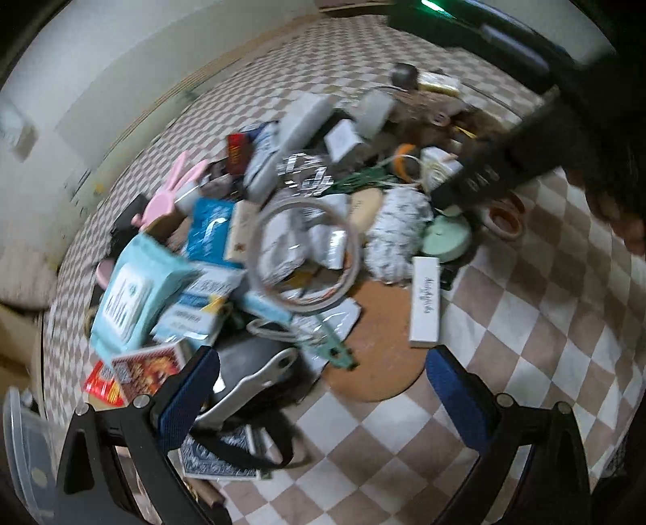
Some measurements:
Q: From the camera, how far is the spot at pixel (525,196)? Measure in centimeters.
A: 18.1 cm
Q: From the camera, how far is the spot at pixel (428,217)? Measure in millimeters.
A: 183 mm
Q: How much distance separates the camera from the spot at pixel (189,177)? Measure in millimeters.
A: 276 mm
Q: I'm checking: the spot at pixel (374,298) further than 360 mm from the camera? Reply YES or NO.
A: NO
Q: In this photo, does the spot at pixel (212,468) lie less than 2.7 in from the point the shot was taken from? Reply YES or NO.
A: NO
